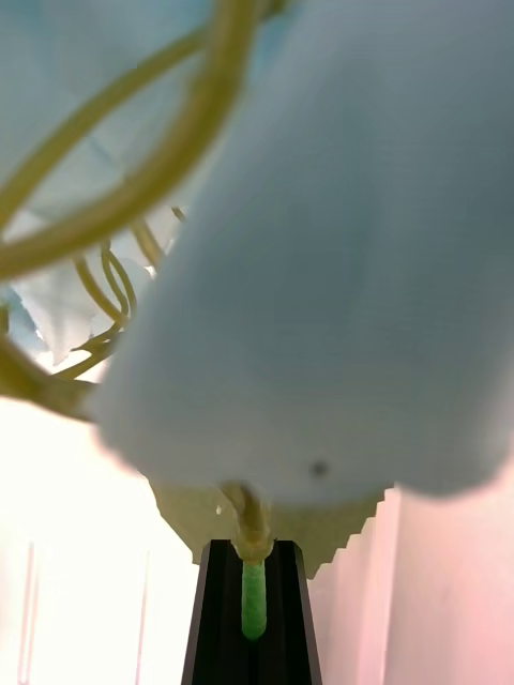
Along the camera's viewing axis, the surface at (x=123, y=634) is 0.22 metres out.
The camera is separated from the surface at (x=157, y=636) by 0.22 metres.
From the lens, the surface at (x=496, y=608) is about 0.24 metres away.
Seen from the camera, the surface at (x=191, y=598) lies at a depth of 0.22 metres.
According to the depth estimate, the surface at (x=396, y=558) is 0.24 metres from the camera.
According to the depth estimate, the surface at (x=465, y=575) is 0.24 metres from the camera.
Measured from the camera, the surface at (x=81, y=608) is 0.22 metres away.
